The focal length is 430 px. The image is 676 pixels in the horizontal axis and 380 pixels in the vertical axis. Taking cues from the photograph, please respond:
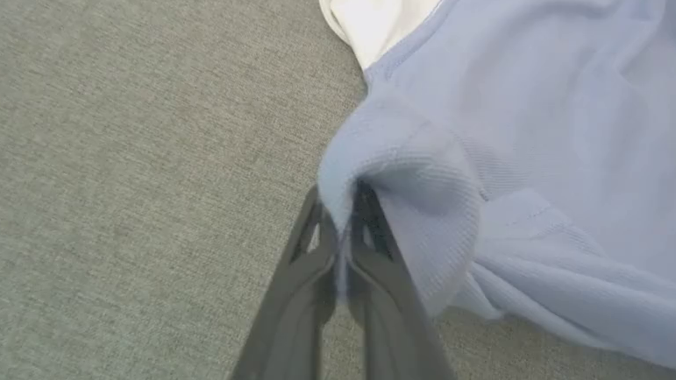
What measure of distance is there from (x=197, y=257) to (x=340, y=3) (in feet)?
0.48

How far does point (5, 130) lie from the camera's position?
0.16 meters

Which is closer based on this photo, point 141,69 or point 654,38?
point 141,69

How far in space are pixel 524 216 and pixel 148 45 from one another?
0.18m

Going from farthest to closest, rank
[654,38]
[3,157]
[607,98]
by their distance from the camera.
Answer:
[654,38] → [607,98] → [3,157]

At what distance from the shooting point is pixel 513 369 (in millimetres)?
187

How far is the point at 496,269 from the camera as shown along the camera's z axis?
173mm

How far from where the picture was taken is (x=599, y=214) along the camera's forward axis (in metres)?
0.21

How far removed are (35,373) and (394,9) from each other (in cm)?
21.6

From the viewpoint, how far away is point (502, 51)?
23.3 centimetres

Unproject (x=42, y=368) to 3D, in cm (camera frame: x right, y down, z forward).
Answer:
(-9.4, 5.7, 14.7)

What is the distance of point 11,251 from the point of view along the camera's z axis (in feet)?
0.50

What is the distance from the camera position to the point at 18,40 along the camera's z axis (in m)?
0.17

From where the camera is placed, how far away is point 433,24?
226mm

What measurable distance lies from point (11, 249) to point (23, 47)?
83 millimetres

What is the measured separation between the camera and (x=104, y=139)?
0.554 ft

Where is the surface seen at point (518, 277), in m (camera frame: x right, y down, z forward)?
(0.071, 0.035, 0.174)

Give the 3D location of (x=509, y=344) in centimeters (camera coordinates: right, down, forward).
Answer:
(7.3, 6.6, 19.0)

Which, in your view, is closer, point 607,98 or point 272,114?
point 272,114

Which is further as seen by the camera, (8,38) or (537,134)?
(537,134)

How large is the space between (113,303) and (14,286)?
3.2 centimetres

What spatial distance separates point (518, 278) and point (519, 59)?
0.425 ft

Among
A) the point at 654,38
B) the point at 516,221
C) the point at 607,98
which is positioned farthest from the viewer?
the point at 654,38
